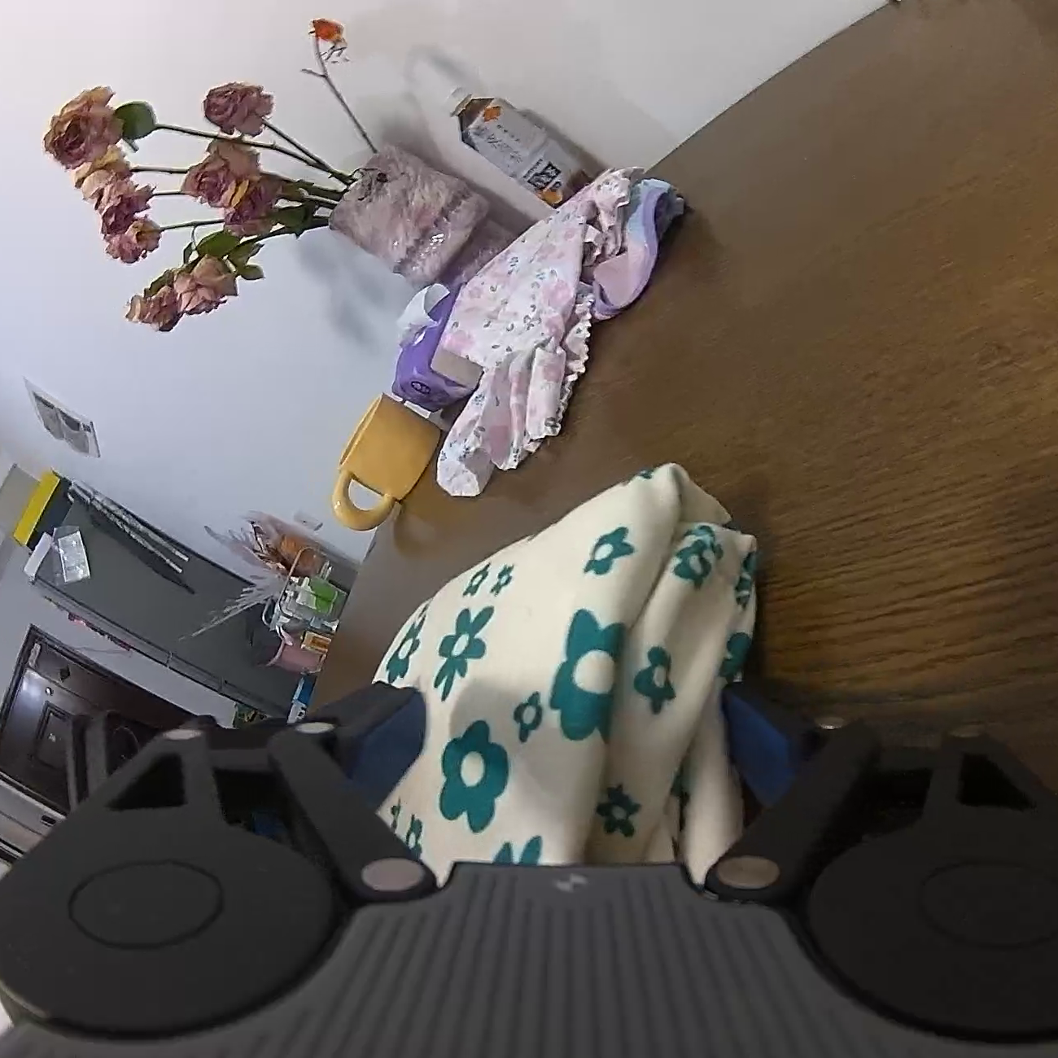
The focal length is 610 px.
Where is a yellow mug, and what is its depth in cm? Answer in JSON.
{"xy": [392, 446], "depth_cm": 59.7}
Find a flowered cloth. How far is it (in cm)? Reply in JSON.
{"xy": [573, 666], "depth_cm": 12.7}
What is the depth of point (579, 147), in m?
0.561
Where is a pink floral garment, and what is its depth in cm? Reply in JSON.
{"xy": [523, 317], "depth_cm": 45.1}
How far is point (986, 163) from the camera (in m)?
0.164
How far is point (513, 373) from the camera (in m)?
0.399
